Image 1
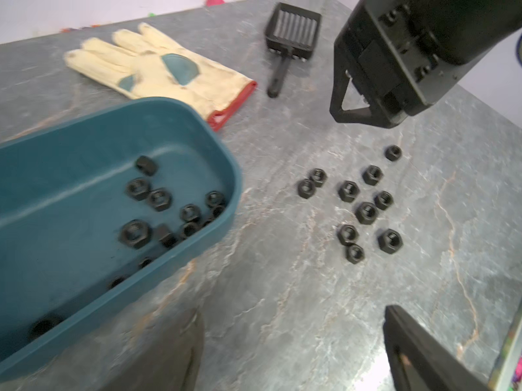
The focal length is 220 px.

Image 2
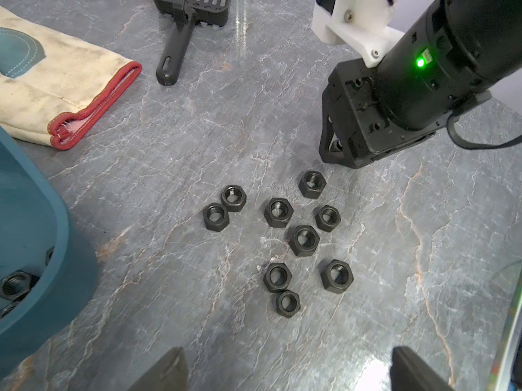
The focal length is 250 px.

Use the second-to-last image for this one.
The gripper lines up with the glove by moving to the left.
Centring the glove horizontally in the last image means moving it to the right.
